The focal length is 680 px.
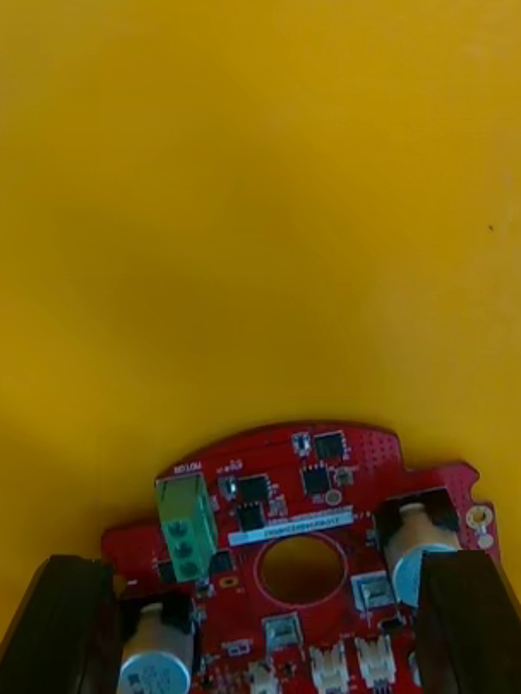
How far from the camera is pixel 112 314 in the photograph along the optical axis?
13.1 centimetres

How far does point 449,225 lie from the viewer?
12.5 cm

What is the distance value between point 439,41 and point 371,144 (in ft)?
0.07

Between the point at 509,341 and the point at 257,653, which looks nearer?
the point at 509,341

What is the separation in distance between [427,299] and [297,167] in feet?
0.12

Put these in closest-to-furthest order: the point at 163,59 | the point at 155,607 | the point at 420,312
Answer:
the point at 163,59 → the point at 420,312 → the point at 155,607

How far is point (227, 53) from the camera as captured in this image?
0.349ft

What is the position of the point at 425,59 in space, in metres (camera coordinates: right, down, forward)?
(0.028, -0.049, 0.108)

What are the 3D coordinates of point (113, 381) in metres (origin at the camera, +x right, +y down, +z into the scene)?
(-0.030, 0.007, 0.139)

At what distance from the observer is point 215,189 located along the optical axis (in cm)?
11.9

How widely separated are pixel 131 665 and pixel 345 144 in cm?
11.5

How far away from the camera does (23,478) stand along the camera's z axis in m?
0.15

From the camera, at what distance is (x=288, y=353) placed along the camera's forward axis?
0.453 ft

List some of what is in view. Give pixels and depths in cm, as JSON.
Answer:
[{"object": "round red circuit board", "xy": [293, 508], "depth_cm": 15.5}]

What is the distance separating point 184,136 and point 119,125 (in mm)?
11

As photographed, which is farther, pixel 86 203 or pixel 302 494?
pixel 302 494

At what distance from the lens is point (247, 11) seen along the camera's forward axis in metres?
0.10

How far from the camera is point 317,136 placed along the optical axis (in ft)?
0.38
